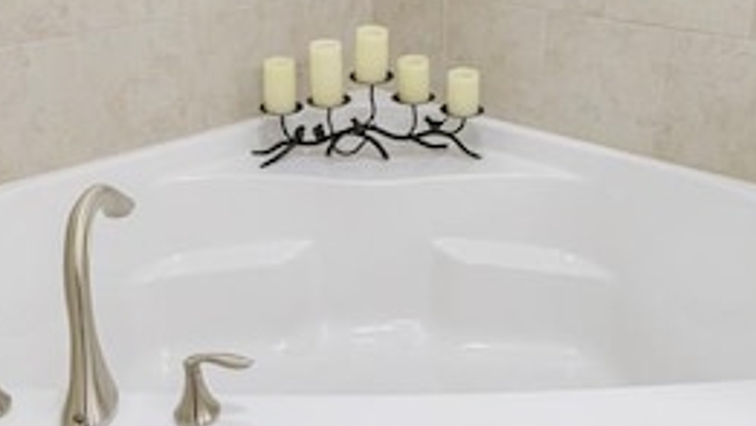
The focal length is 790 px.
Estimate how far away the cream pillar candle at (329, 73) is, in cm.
169.0
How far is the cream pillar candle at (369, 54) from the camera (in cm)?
171.4
